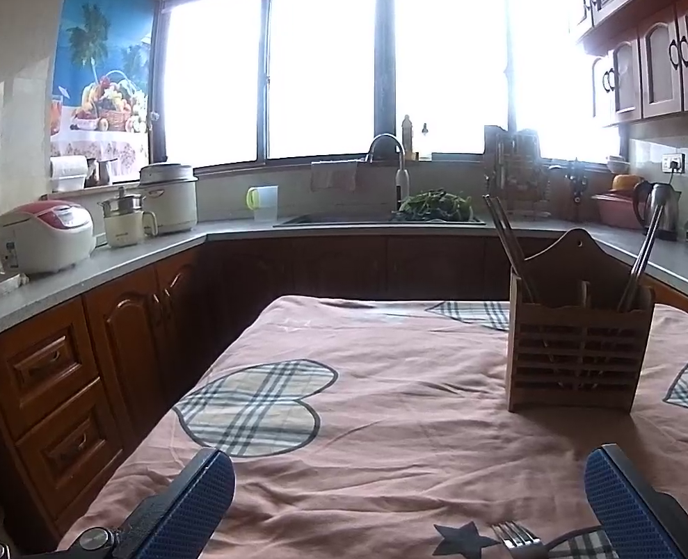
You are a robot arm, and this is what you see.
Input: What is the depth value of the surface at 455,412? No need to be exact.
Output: ~41 cm
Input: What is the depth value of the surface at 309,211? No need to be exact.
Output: ~211 cm
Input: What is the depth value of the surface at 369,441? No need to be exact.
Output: ~37 cm
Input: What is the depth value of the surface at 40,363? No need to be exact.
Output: ~81 cm
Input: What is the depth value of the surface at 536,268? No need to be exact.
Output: ~43 cm
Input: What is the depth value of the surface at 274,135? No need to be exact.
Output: ~229 cm
